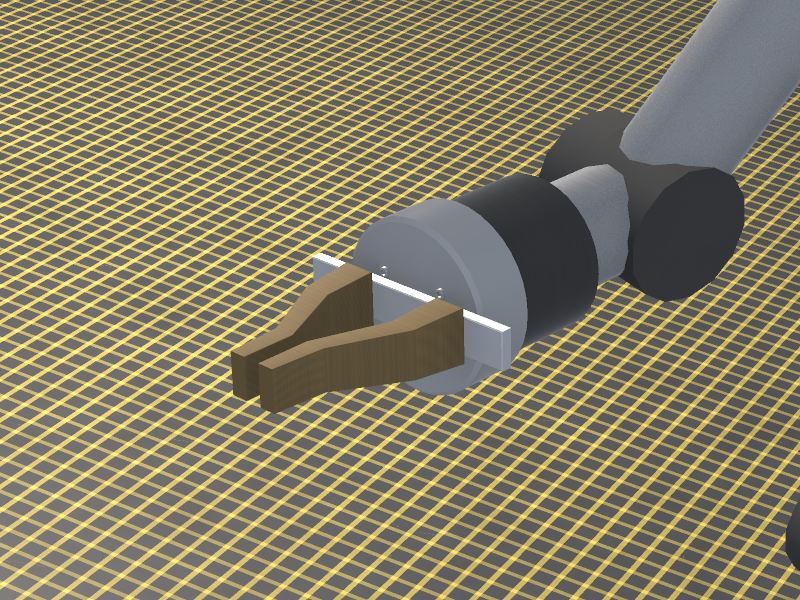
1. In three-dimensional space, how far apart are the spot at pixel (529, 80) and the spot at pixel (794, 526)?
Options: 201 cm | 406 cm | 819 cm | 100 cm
100 cm
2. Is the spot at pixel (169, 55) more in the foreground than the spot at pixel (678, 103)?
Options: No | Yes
No
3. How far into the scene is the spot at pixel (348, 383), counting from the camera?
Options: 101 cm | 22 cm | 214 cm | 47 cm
101 cm
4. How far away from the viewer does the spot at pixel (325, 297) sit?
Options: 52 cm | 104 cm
104 cm
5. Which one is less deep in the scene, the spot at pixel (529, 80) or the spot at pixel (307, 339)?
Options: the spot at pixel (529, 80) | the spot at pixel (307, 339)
the spot at pixel (307, 339)
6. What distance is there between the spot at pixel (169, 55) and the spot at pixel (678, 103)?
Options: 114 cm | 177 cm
114 cm
